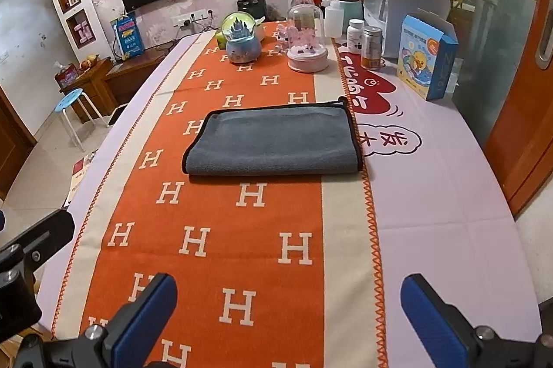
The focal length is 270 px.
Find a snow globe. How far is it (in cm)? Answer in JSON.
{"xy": [305, 22], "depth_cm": 53.9}
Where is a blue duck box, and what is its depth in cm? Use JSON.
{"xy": [426, 50], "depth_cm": 45.0}
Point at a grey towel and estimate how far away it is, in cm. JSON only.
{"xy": [293, 138], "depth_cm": 46.0}
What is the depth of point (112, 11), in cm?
165.2
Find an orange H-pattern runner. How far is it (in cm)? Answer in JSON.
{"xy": [240, 246], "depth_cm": 36.1}
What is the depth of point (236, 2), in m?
1.80
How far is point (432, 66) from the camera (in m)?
0.46
